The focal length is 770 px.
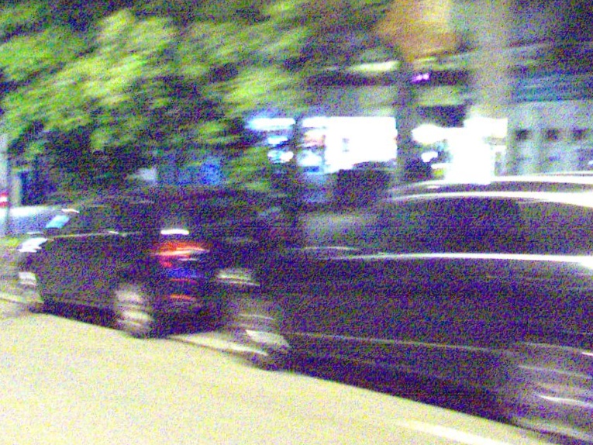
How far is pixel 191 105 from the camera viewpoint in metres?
12.4

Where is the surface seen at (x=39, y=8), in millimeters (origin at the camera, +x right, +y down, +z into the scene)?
(-4698, -3892, 15193)

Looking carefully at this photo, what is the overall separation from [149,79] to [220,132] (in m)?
1.38

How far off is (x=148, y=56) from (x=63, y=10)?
5.24 m

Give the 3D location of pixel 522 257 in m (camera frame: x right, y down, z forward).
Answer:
(1.32, 0.20, 4.37)

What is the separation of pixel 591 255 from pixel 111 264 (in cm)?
542

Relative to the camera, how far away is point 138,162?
55.4 feet

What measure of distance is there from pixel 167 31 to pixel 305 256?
6.01m

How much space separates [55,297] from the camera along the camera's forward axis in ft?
31.8

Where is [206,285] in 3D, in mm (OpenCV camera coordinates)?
(-838, 583, 7799)

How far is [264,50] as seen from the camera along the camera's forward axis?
10.7 meters

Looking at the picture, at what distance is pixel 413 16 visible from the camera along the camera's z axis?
407 inches

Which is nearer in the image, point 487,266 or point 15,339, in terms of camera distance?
point 487,266

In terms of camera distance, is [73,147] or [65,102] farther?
[73,147]

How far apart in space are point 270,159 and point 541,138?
46.0 feet

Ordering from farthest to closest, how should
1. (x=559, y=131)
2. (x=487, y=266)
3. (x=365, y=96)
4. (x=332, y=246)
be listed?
(x=365, y=96), (x=559, y=131), (x=332, y=246), (x=487, y=266)

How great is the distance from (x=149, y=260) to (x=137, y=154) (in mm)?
8981

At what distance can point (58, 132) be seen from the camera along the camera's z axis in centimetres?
1750

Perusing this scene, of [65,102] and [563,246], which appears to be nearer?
[563,246]

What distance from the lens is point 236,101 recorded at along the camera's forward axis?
34.9 ft

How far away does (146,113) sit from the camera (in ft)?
49.6

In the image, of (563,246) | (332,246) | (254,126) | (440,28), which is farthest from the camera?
(254,126)

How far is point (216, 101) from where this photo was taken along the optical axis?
42.2 feet
